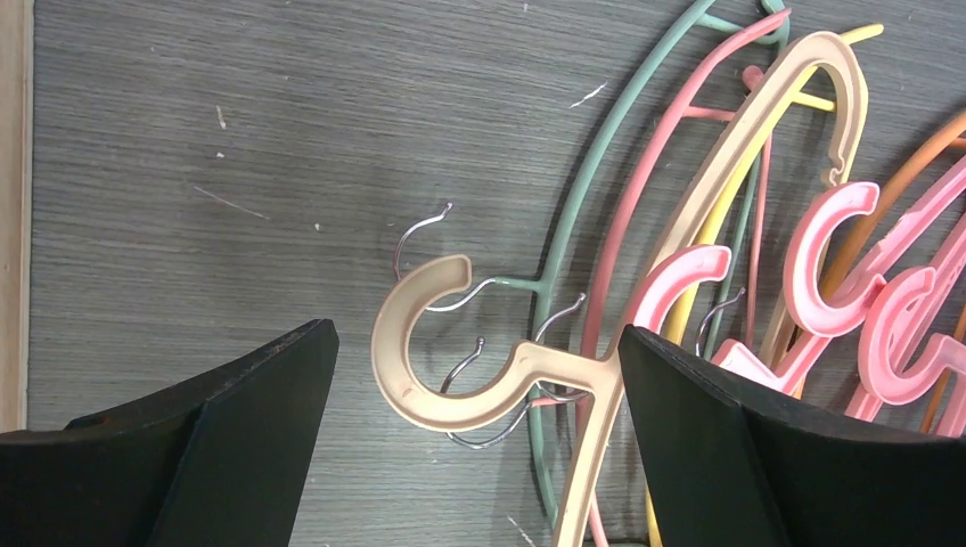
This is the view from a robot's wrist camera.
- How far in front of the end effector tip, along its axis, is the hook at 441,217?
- 10.4 cm
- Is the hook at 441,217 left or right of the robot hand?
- left
